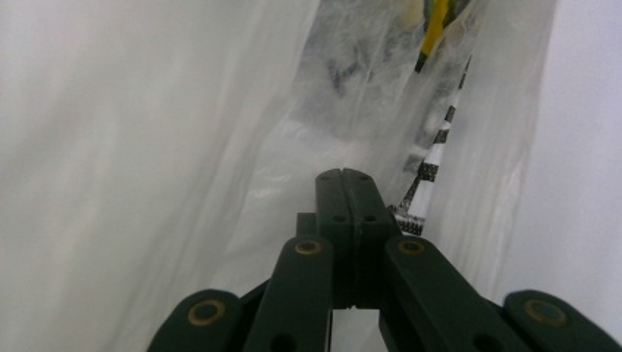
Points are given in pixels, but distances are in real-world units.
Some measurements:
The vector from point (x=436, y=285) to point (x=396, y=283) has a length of 9 mm.
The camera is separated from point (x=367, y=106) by 126 mm.
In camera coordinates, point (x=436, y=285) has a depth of 58 mm.
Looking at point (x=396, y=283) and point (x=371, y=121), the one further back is point (x=371, y=121).
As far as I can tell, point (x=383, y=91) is 125 mm from the camera.
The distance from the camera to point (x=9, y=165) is 132 mm.
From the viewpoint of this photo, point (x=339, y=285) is 79 mm away.
